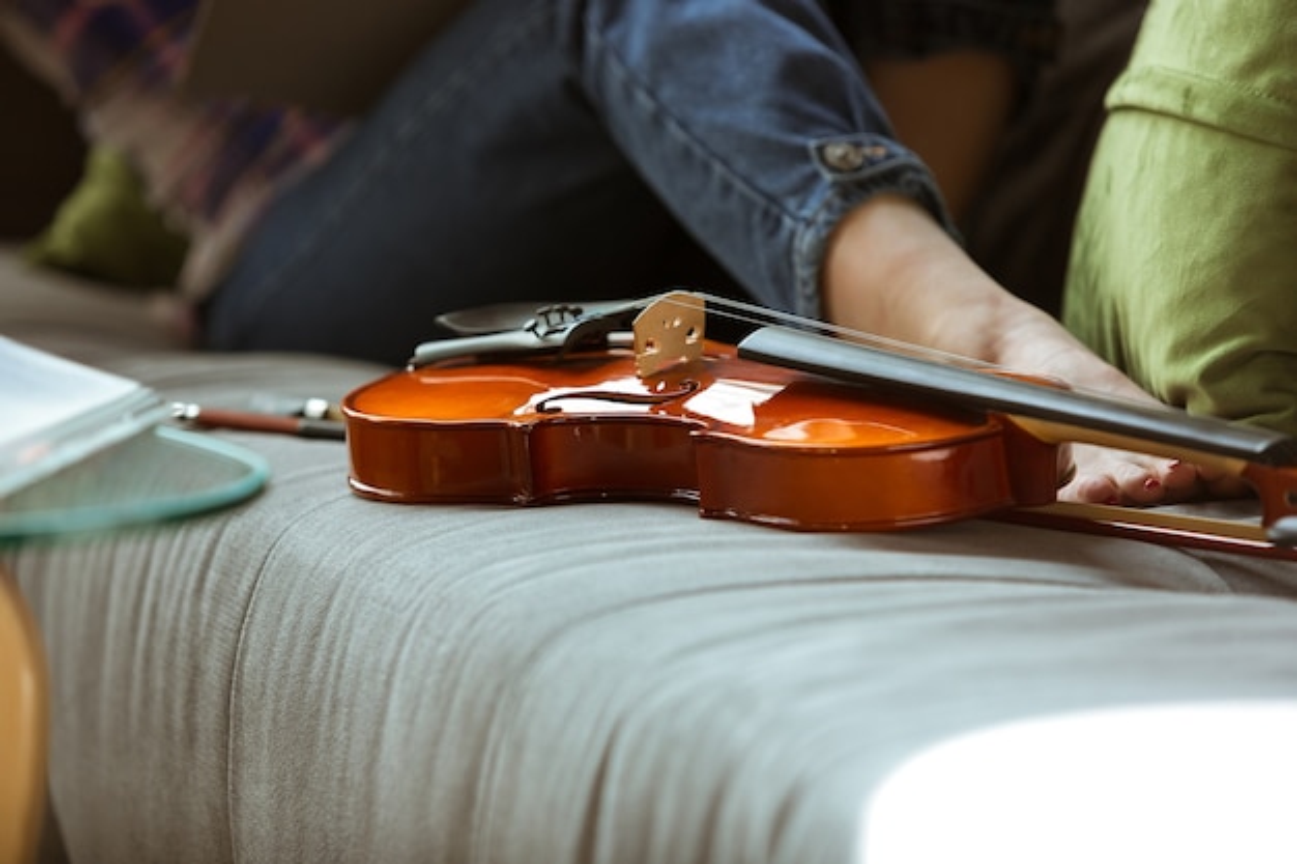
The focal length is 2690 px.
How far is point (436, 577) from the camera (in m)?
1.133
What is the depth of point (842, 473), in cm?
111.4
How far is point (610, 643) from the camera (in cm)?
103.5
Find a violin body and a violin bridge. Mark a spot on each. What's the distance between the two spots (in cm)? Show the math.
Violin body: pixel (690, 442), depth ~ 117.4 cm
Violin bridge: pixel (670, 332), depth ~ 123.0 cm
Gap across the image ~ 5.1 cm
Depth gap = 123.0 - 117.4 = 5.6 cm
Distance = sqrt(gap across the image**2 + depth gap**2) = sqrt(5.1**2 + 5.6**2) = 7.6 cm
